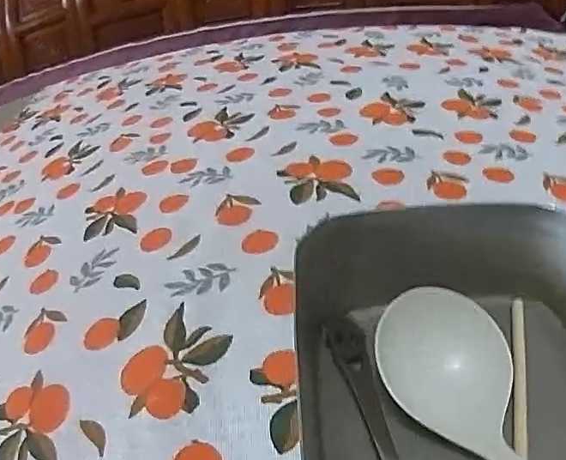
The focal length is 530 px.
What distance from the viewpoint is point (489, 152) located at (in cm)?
35.4

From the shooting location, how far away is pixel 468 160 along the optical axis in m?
0.346

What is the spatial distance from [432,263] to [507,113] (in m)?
0.242

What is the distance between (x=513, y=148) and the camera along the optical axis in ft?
1.171

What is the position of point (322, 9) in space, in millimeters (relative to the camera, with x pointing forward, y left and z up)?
(1215, -62, 542)

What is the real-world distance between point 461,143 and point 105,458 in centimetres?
30.5

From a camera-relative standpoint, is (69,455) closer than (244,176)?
Yes

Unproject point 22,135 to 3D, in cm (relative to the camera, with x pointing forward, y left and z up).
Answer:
(54.9, 29.9, 12.6)

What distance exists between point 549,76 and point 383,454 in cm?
44.7

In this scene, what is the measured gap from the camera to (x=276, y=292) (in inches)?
10.44

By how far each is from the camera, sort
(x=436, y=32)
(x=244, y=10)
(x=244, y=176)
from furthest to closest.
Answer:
1. (x=244, y=10)
2. (x=436, y=32)
3. (x=244, y=176)

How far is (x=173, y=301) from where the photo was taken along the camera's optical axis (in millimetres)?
273

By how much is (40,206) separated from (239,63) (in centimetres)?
27.7

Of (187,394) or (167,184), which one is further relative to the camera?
(167,184)

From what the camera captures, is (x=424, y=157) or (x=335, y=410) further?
(x=424, y=157)

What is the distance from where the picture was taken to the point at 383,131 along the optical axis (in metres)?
0.391

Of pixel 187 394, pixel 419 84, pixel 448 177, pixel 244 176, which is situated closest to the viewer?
pixel 187 394

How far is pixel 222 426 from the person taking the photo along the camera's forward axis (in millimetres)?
206

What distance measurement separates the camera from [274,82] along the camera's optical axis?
1.653 feet

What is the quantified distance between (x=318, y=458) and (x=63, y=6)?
4.662 ft

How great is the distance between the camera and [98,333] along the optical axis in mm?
265

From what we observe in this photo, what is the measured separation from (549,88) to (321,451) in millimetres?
418

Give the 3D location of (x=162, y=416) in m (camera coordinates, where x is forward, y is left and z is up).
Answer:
(0.216, 0.055, -0.076)
